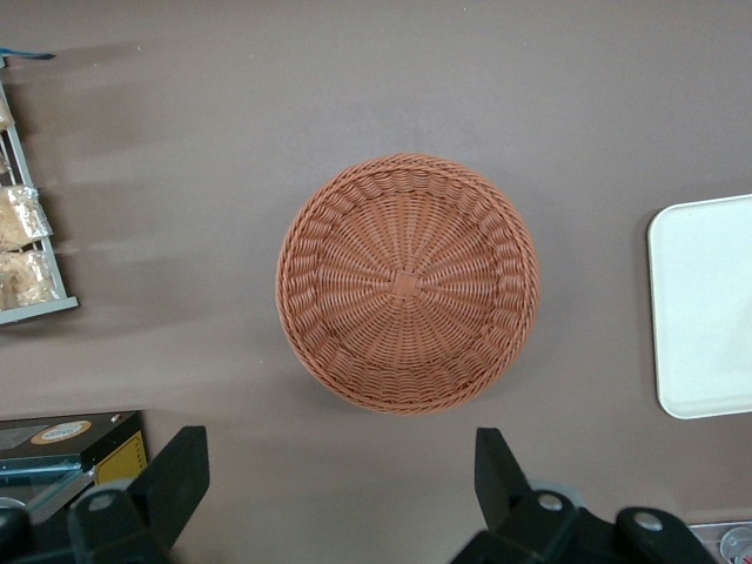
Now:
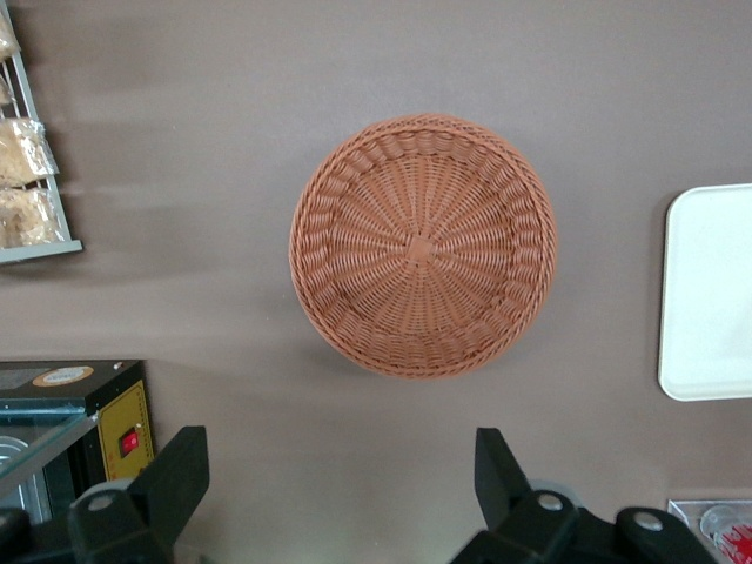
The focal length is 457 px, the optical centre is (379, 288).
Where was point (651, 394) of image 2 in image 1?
[652, 414]
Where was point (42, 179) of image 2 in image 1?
[37, 241]
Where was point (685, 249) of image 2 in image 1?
[670, 266]
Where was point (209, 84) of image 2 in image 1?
[192, 140]
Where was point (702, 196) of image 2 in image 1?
[680, 213]
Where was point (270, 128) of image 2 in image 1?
[253, 177]
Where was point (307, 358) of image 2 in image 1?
[302, 399]
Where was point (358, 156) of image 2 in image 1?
[338, 199]
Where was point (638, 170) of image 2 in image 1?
[614, 192]
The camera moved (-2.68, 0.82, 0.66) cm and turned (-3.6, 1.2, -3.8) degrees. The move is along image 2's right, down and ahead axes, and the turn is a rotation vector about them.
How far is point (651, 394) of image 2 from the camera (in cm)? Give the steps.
In image 1: (652, 414)
Lens distortion: small
Without the rotation = (652, 414) rotated by (3.6, -1.2, 3.8) degrees = (627, 399)
Parallax in x = 627 - 651 = -24 px
Pixels from centre = 627 - 379 = 248 px
Depth = (focal length * move right - pixels from centre * move ahead) / parallax = (457 * (-2.68) - 248 * 0.66) / (-24) = (-1224.76 - 163.68) / (-24) = -1388.44 / (-24) = 57.9 cm
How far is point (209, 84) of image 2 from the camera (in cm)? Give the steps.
In image 1: (192, 140)
Lens distortion: small
Without the rotation = (192, 140) rotated by (3.6, -1.2, 3.8) degrees = (188, 93)
Parallax in x = 188 - 209 = -21 px
Pixels from centre = 188 - 379 = -191 px
Depth = (focal length * move right - pixels from centre * move ahead) / parallax = (457 * (-2.68) - (-191) * 0.66) / (-21) = (-1224.76 - (-126.06)) / (-21) = -1098.7 / (-21) = 52.3 cm
